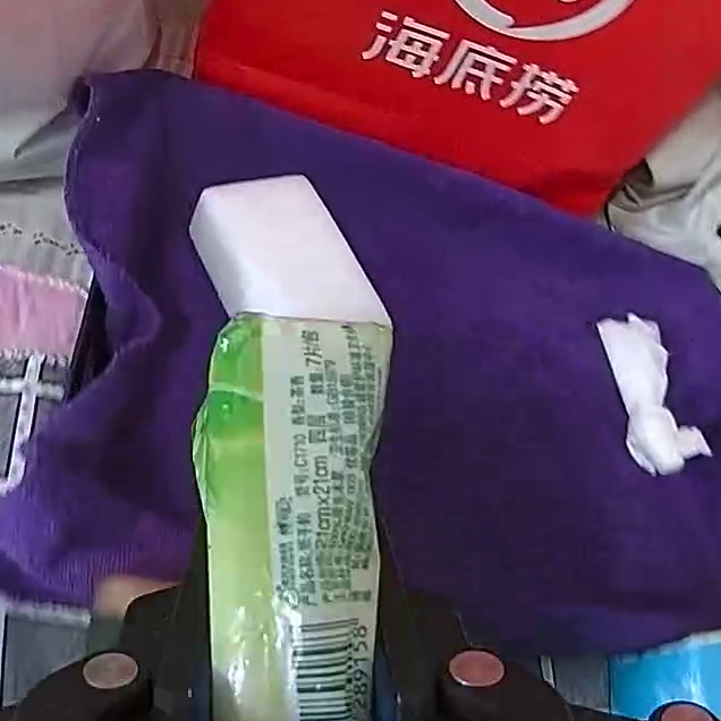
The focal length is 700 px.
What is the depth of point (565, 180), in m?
0.328
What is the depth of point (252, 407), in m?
0.088
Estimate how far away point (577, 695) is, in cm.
25.2
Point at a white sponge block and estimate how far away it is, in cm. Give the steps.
Pixel: (271, 245)
Edges: (222, 302), (341, 233)
Apparent span = √((341 − 222)² + (302 − 233)²) = 138 px
Real span ≈ 5.6 cm
Distance from the camera = focal length × real span / apparent span = 700 × 5.6 / 138 = 28.4 cm
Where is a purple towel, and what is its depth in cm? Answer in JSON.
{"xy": [516, 506], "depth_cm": 28.3}
